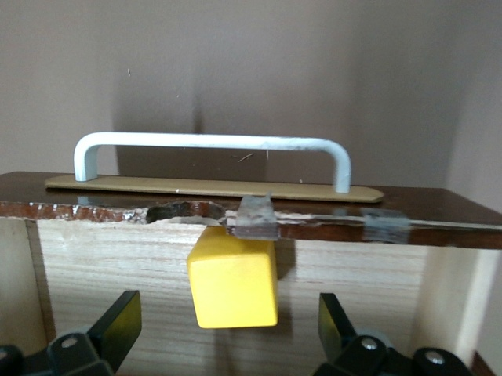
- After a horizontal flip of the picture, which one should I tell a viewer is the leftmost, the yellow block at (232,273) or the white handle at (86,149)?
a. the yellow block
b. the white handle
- a
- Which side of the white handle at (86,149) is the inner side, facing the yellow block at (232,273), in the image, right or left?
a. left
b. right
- b
